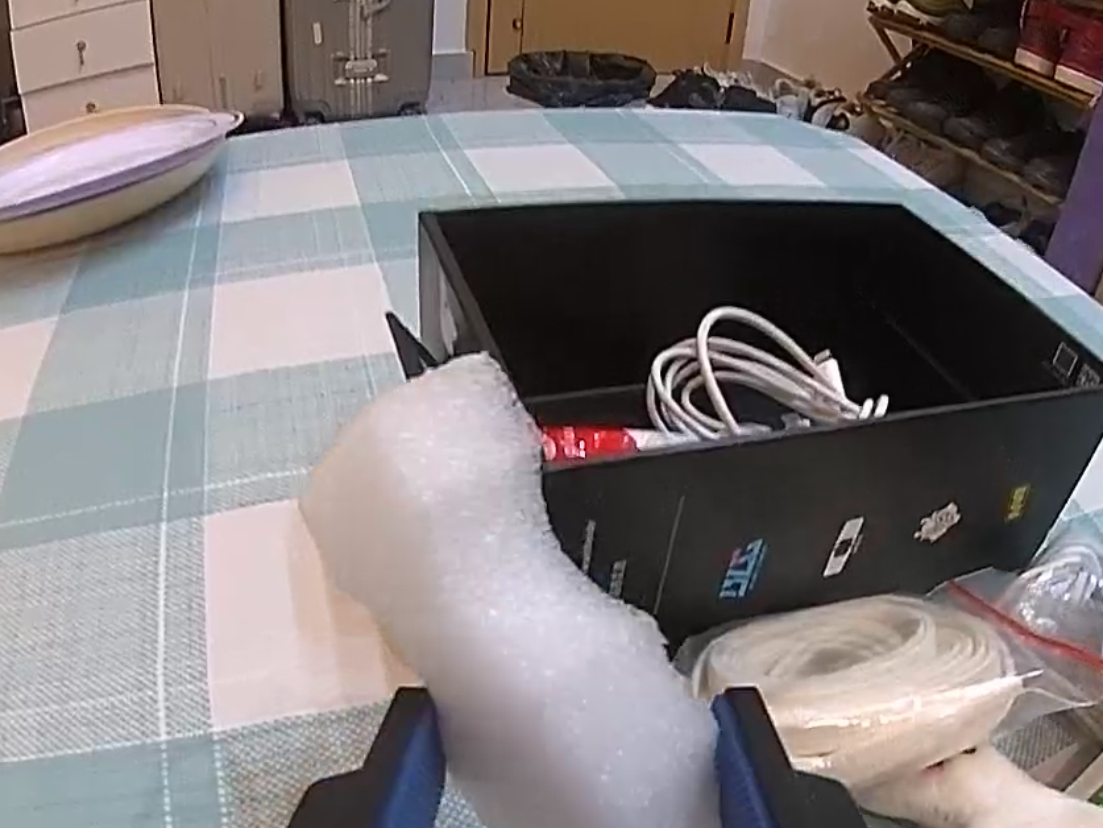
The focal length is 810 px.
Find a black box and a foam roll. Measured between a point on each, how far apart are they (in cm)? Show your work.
Black box: at (705, 535), depth ≈ 16.7 cm
Foam roll: at (581, 744), depth ≈ 9.9 cm
Offset in the image plane ≈ 3.5 cm
Depth offset = 16.7 - 9.9 = 6.8 cm
Total distance = √(offset in the image plane² + depth offset²) = √(3.5² + 6.8²) = 7.6 cm
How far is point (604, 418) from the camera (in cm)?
26.9
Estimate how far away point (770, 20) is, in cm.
228.8
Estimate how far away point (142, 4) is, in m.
1.353
